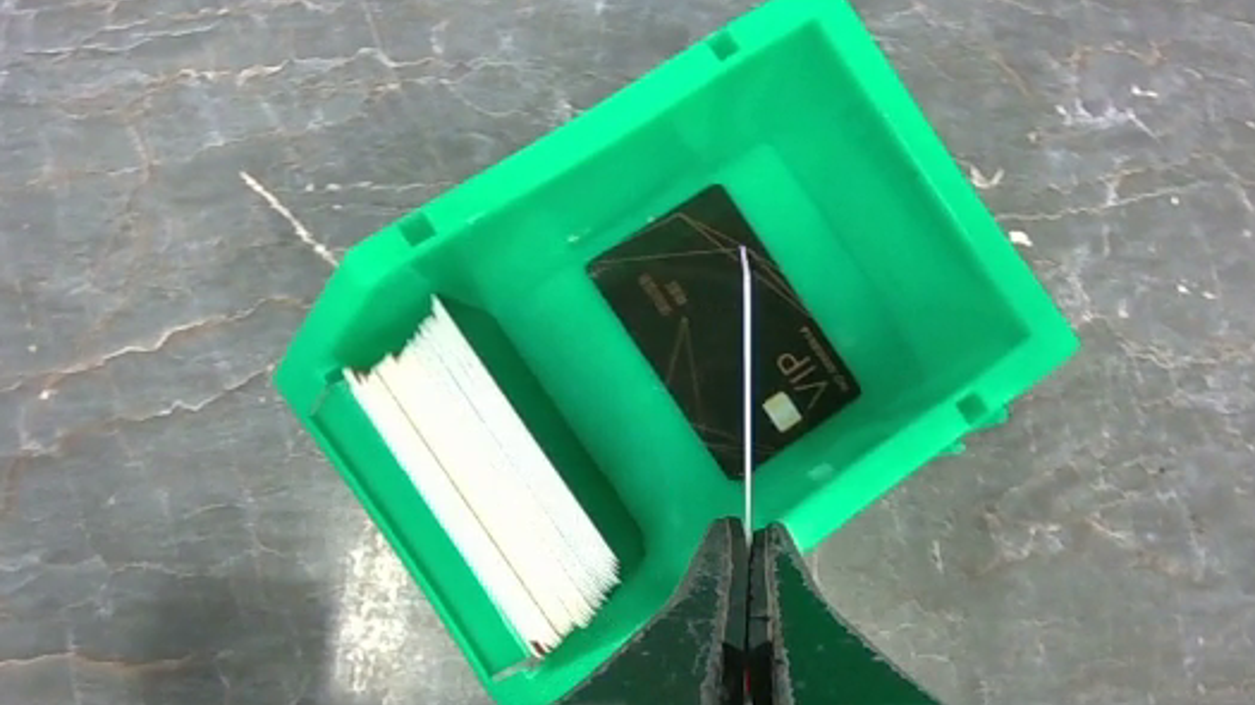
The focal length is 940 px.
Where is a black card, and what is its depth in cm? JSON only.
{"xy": [672, 283], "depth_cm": 30.4}
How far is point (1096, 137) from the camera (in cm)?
33.8
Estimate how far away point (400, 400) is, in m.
0.24
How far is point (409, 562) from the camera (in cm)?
25.6
